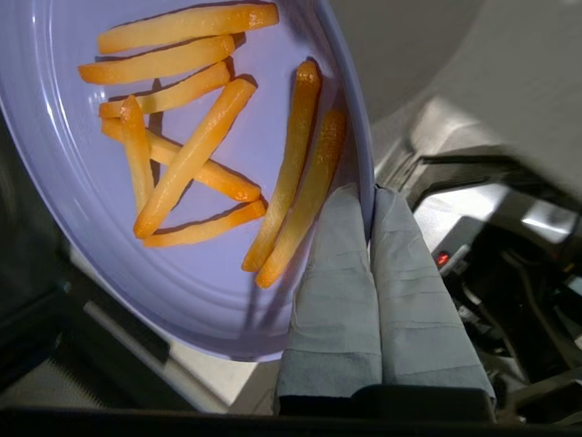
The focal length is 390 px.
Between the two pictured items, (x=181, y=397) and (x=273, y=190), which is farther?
(x=181, y=397)

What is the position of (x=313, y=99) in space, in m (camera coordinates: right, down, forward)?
(0.008, -0.041, 0.133)

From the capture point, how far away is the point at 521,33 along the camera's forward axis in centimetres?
16.5

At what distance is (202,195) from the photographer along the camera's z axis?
0.182 metres

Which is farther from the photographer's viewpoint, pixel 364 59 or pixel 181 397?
pixel 181 397

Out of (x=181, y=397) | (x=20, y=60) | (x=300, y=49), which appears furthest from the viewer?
(x=181, y=397)

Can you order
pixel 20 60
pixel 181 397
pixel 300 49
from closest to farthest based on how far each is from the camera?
1. pixel 300 49
2. pixel 20 60
3. pixel 181 397

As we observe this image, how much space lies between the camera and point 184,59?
0.157 metres

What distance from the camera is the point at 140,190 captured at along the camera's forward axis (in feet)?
0.605

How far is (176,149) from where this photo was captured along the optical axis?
0.178 metres

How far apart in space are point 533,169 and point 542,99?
3.5 cm

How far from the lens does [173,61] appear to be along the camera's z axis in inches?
6.24

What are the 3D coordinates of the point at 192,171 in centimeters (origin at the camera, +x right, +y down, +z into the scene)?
(-4.1, -2.0, 17.1)

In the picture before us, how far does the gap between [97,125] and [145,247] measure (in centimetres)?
6.3

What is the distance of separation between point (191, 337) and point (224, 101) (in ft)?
0.368

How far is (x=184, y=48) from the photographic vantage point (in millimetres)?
154

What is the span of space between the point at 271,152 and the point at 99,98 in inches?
3.69

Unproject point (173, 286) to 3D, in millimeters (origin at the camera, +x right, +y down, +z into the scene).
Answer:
(-59, 34, 204)

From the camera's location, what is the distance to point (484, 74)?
178mm

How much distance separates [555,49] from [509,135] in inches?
1.66

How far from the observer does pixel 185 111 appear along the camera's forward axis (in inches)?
6.76

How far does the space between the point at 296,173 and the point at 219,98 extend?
0.043m

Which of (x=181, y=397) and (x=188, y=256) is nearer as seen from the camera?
(x=188, y=256)
